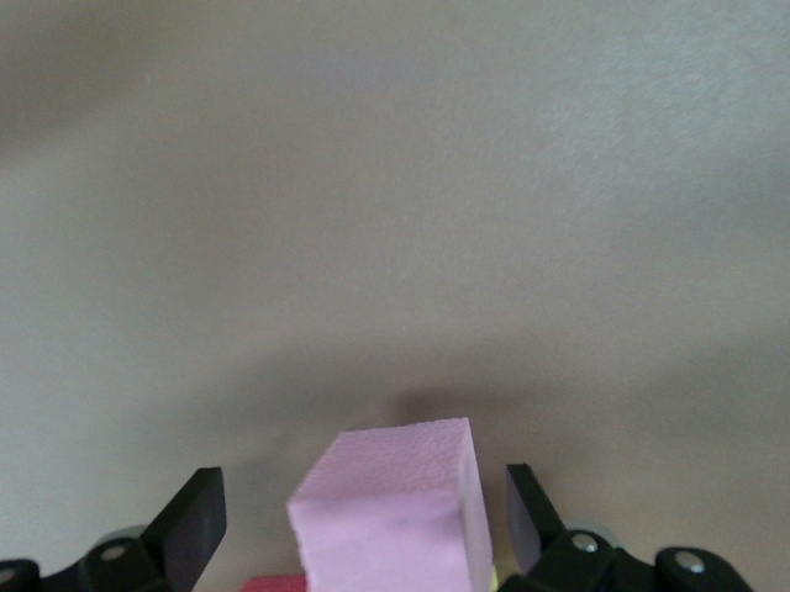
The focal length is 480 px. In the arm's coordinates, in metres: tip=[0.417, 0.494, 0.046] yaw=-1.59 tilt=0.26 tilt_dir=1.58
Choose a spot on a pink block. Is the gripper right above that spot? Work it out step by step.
Pink block: pixel (388, 512)
Where the gripper would land: (366, 471)
Gap right in the picture ≈ 0.011 m
Gap up in the picture ≈ -0.006 m
Picture right, in the arm's axes = (cos(yaw), sin(yaw)) = (cos(-1.59), sin(-1.59)) = (-0.019, -1.000)
Picture up, in the arm's axes = (-sin(yaw), cos(yaw)) = (1.000, -0.019)
Move = gap right × picture right + gap up × picture up = 0.011 × (-0.019, -1.000) + (-0.006) × (1.000, -0.019) = (-0.006, -0.011) m
Target = tip + move = (0.417, 0.494) + (-0.006, -0.011) = (0.411, 0.483) m
Length of the move = √((-0.006)² + (-0.011)²) = 0.013 m
Lined up (within 0.02 m)? 0.013 < 0.02, so yes
